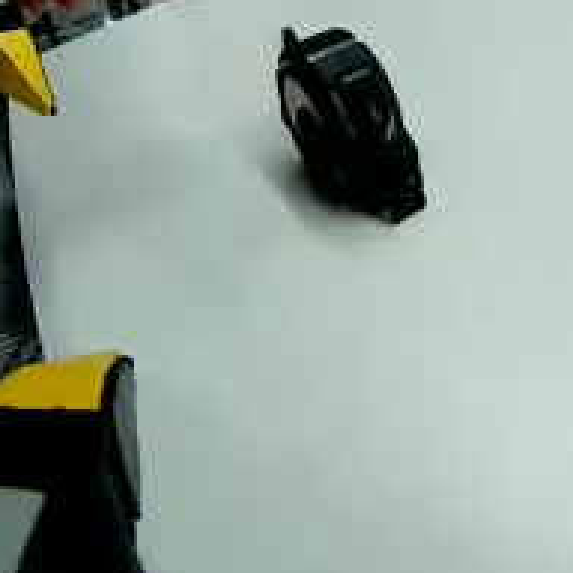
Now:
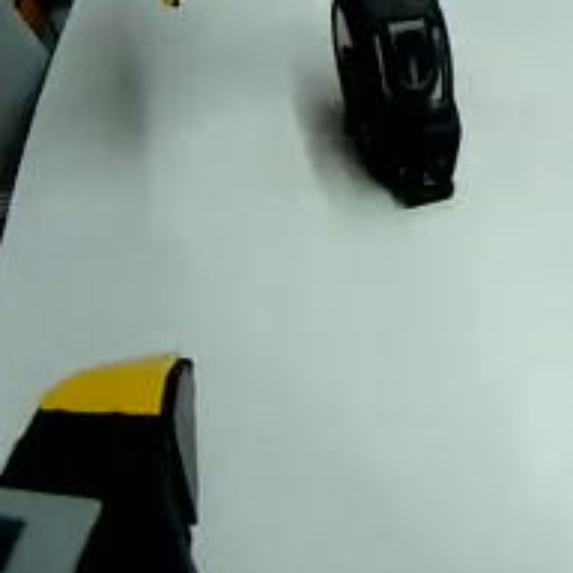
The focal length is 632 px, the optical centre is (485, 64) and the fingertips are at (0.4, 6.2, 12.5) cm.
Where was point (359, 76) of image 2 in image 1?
[322, 128]
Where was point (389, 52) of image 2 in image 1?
[347, 100]
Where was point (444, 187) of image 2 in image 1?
[419, 199]
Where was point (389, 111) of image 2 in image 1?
[359, 150]
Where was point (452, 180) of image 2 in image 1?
[423, 193]
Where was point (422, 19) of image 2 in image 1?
[365, 67]
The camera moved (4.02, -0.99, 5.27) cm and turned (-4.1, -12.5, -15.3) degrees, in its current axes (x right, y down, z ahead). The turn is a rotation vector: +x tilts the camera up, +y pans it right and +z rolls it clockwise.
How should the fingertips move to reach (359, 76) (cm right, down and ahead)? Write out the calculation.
Match in image 1: (322, 128)
Lens distortion: small
With the camera's turn undone = (322, 128) rotated by (4.1, 12.5, 15.3) degrees = (457, 56)
Parallax in x = 457 - 359 = 98 px
Pixels from centre = 457 - 485 = -28 px
Depth = (focal length × move right - pixels from centre × move ahead) / parallax = (632 × 4.02 - (-28) × 5.27) / 98 = (2540.64 - (-147.56)) / 98 = 2688.2 / 98 = 27.4 cm
Right of the camera = (x - centre x) × depth / focal length = (359 - 485) × 27.4 / 632 = -5.5 cm
Down from the camera = (y - centre y) × depth / focal length = (76 - 64) × 27.4 / 632 = 0.5 cm
From the fingertips = (right, down, depth) - fingertips = (-5.5, 0.5, 27.4) - (0.4, 6.2, 12.5) = (-5.9, -5.7, 14.9) cm
Between the fingers? no
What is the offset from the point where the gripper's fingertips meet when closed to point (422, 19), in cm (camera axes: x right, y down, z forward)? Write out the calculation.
Match in image 1: (365, 67)
Lens distortion: small
With the camera's turn undone = (365, 67) rotated by (4.1, 12.5, 15.3) degrees = (512, 9)
Parallax in x = 512 - 422 = 90 px
Pixels from centre = 512 - 485 = 27 px
Depth = (focal length × move right - pixels from centre × move ahead) / parallax = (632 × 4.02 - 27 × 5.27) / 90 = (2540.64 - 142.29) / 90 = 2398.35 / 90 = 26.6 cm
Right of the camera = (x - centre x) × depth / focal length = (422 - 485) × 26.6 / 632 = -2.7 cm
Down from the camera = (y - centre y) × depth / focal length = (19 - 64) × 26.6 / 632 = -1.9 cm
From the fingertips = (right, down, depth) - fingertips = (-2.7, -1.9, 26.6) - (0.4, 6.2, 12.5) = (-3.1, -8.1, 14.1) cm
Between the fingers? no
